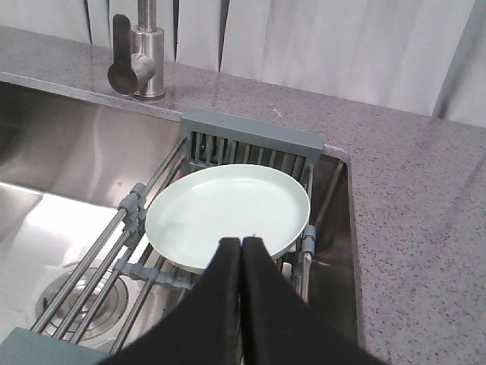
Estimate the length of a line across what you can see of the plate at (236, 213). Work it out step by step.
Real span ≈ 18.0 cm
Edges: (146, 231), (308, 200)
Span in pixels = √((308 − 146)² + (231 − 200)²) = 165 px
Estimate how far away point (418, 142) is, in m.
0.542
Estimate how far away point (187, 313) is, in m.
0.074
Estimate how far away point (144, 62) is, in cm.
49.7
